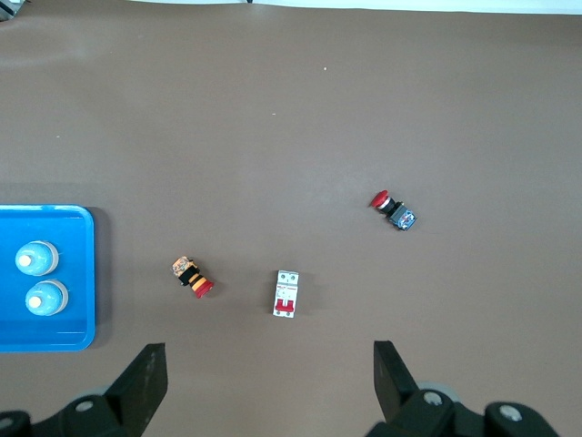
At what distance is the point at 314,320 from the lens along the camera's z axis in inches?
25.95

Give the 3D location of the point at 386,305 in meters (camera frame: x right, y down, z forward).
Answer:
(0.174, 0.160, 0.659)

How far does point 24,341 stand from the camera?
0.631m

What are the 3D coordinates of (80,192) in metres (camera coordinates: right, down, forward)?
(-0.397, -0.051, 0.653)

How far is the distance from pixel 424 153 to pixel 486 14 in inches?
11.28

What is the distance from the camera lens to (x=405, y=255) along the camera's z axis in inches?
25.90

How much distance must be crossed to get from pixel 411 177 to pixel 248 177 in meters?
0.304

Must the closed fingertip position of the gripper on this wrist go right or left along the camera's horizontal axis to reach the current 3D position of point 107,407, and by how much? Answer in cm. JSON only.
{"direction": "left", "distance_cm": 4.4}

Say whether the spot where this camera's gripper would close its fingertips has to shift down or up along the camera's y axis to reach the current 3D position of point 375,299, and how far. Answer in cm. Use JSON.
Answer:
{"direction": "down", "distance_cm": 8.8}

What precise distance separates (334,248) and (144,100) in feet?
1.470

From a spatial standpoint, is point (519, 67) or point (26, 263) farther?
point (519, 67)

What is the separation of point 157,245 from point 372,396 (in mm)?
494

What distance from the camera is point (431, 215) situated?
25.88 inches

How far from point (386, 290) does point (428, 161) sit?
0.254 metres

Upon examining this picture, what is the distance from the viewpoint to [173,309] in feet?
2.153

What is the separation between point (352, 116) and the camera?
0.655 meters

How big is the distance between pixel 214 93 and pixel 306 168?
222 millimetres

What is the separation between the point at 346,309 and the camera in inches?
25.94

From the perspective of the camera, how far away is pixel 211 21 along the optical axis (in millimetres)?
651

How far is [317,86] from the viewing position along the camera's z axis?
65.4 centimetres

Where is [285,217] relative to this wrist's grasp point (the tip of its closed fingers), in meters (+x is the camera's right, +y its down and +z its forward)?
(-0.004, -0.065, 0.493)

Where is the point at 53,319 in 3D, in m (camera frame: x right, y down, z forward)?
(-0.450, 0.186, 0.654)

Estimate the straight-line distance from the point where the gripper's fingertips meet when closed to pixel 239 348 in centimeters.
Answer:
53.4

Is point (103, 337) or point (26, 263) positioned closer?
point (26, 263)
